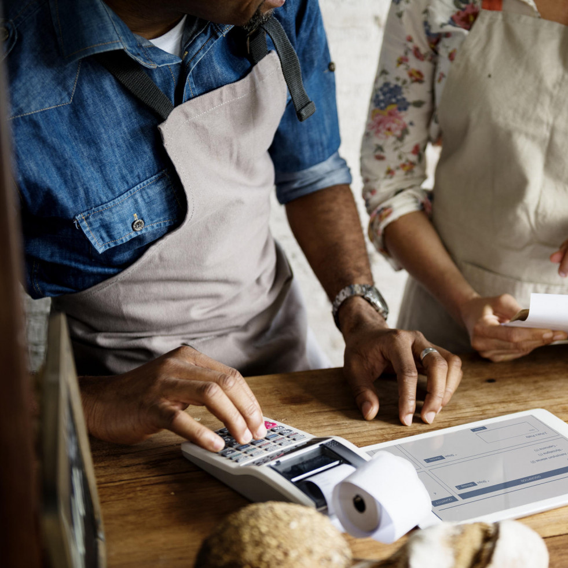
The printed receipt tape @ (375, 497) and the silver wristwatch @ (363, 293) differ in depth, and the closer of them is the printed receipt tape.
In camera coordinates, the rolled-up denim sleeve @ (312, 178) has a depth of 5 ft.
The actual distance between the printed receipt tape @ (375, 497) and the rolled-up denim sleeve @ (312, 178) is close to 2 ft.
